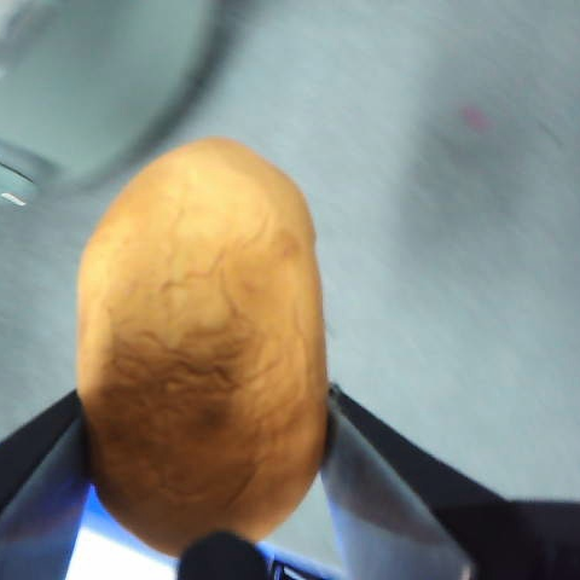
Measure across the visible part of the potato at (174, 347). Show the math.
Actual span ~ 4.8 cm
Opposite edges: (77, 354), (325, 337)
Span in the image = sqrt((325 - 77)**2 + (354 - 337)**2) = 249 px
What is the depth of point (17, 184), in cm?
28.3
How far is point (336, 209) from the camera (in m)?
0.308
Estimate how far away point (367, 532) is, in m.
0.098
